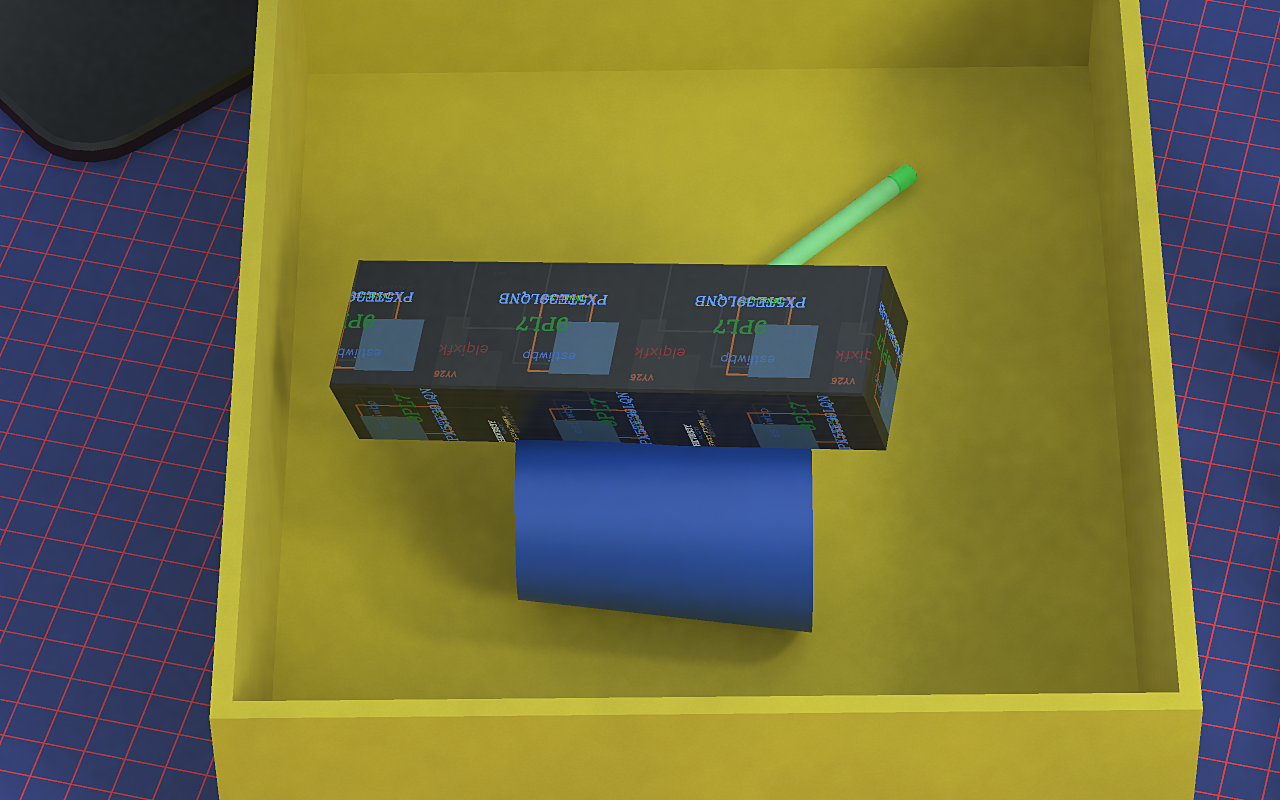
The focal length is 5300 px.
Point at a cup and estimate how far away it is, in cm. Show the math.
Location: (667, 530)
Endpoints: (515, 530), (812, 540)
Apparent size = √((812 − 515)² + (540 − 530)²) = 297 px
Physical size ≈ 9.7 cm
Distance = focal length × physical size / apparent size = 5300 × 9.7 / 297 = 173.1 cm
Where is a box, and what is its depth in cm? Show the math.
Location: (622, 353)
Endpoints: (338, 347), (901, 358)
Apparent size = √((901 − 338)² + (358 − 347)²) = 563 px
Physical size ≈ 18.6 cm
Distance = focal length × physical size / apparent size = 5300 × 18.6 / 563 = 175.1 cm
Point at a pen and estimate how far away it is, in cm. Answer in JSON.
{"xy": [848, 217], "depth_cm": 188.9}
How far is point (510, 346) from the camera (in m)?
1.726
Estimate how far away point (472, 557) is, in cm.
179.6
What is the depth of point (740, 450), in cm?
172.6
